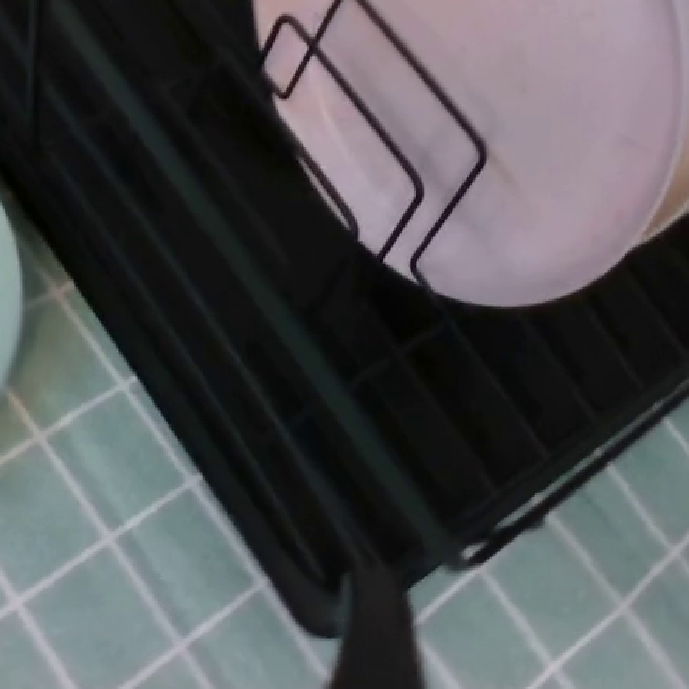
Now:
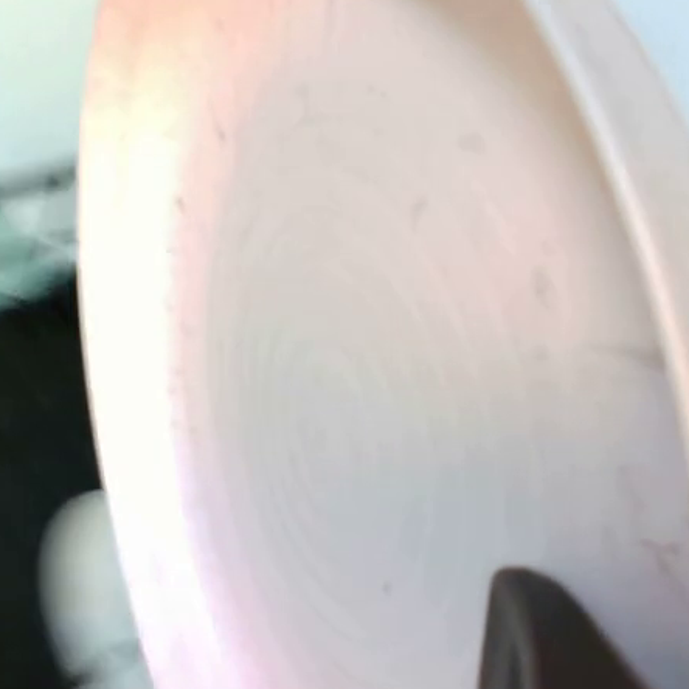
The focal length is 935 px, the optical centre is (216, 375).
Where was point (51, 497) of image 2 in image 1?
out of view
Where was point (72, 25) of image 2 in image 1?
out of view
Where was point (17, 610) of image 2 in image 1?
[216, 39]
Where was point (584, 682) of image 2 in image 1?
on the gripper
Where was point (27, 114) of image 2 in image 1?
out of view
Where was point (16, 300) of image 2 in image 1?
out of view
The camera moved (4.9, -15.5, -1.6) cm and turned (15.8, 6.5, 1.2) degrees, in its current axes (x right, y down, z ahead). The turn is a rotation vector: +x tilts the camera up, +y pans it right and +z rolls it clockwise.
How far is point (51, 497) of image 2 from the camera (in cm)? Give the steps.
Match in image 1: out of view, so can't triangulate
Depth by eye ≈ 53.5 cm
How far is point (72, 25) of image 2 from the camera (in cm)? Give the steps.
Match in image 1: out of view, so can't triangulate
Depth by eye ≈ 55.5 cm
